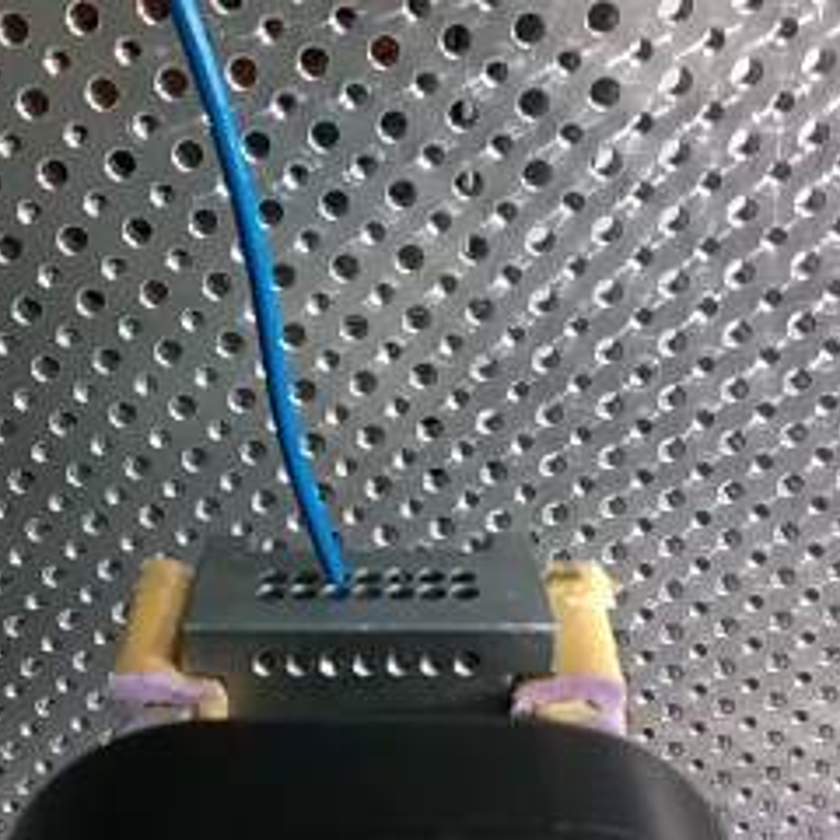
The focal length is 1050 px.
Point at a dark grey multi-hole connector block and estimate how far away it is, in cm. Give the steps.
Pixel: (418, 638)
Edge pixels: (183, 629), (554, 624)
Size in pixels = √((554 - 183)² + (629 - 624)²) = 371 px
True size ≈ 4.0 cm
Depth = focal length · true size / size in pixels = 1050 · 4.0 / 371 = 11.3 cm
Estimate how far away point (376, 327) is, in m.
0.334
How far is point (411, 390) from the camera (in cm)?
34.5
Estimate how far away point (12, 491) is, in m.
0.361
